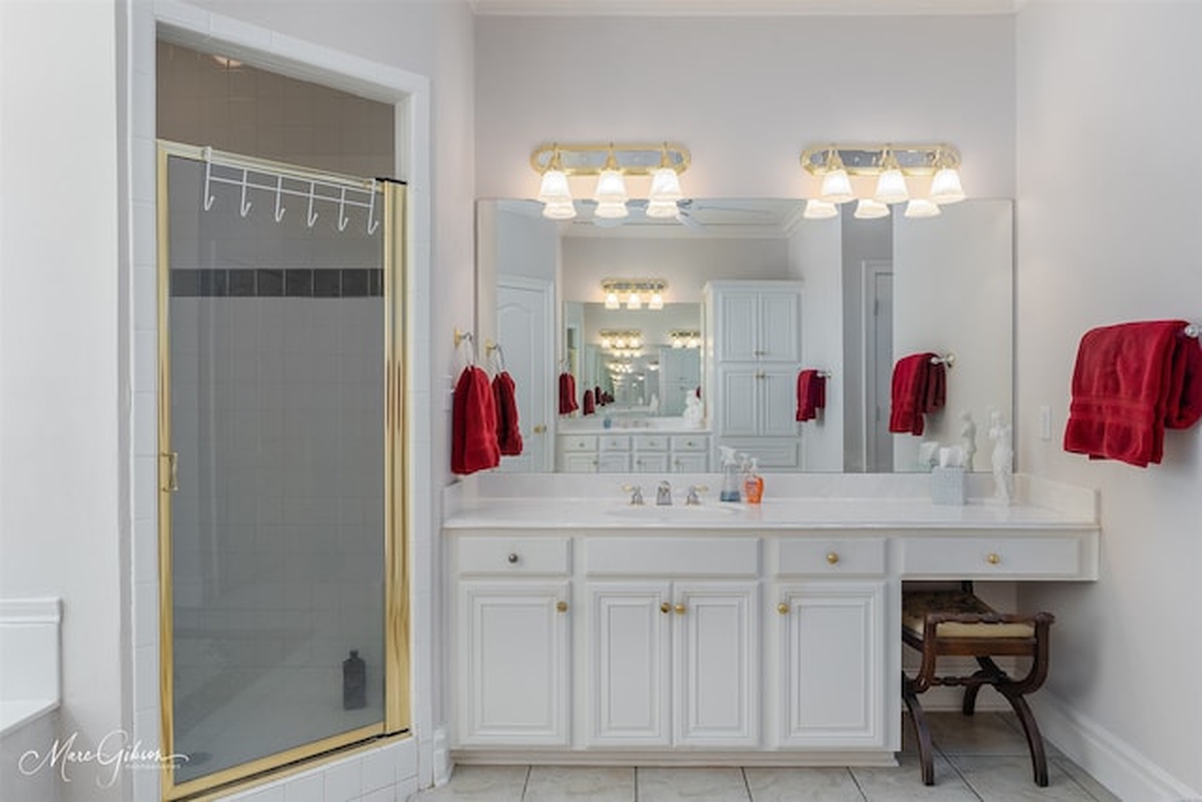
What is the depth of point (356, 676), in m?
2.33
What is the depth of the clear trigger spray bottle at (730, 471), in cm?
289.5
